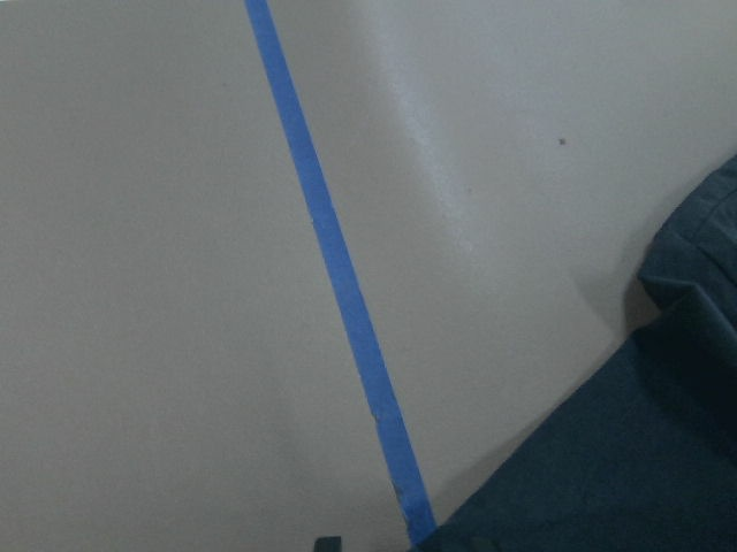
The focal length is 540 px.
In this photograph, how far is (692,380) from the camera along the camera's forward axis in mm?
211

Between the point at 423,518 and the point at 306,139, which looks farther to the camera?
the point at 306,139

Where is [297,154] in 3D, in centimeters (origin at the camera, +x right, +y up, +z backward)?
(-3.0, 5.2, -22.3)

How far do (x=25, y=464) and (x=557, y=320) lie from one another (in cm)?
19.1

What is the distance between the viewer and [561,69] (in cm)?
27.0

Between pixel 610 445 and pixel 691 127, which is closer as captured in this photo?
pixel 610 445

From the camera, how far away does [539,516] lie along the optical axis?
0.180m

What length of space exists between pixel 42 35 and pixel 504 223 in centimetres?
21.1

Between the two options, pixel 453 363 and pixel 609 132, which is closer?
pixel 453 363

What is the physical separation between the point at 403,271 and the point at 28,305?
133 millimetres

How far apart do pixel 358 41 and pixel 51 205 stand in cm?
15.1

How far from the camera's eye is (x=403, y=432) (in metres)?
0.186

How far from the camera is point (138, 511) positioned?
0.534ft

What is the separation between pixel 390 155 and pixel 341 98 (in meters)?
0.036

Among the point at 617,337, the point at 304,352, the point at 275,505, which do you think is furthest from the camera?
the point at 617,337

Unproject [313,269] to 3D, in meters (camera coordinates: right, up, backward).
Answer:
(-0.021, 0.004, -0.204)

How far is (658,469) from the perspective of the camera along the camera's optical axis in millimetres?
195

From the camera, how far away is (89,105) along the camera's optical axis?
215 mm

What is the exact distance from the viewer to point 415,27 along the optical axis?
0.263 m

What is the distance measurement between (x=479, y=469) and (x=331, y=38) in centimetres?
19.9

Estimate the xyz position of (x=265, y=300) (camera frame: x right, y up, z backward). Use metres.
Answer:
(-0.038, -0.008, -0.196)

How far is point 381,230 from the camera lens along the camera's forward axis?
0.706ft

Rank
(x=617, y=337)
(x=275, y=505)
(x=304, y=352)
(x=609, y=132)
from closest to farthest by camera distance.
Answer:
(x=275, y=505) → (x=304, y=352) → (x=617, y=337) → (x=609, y=132)
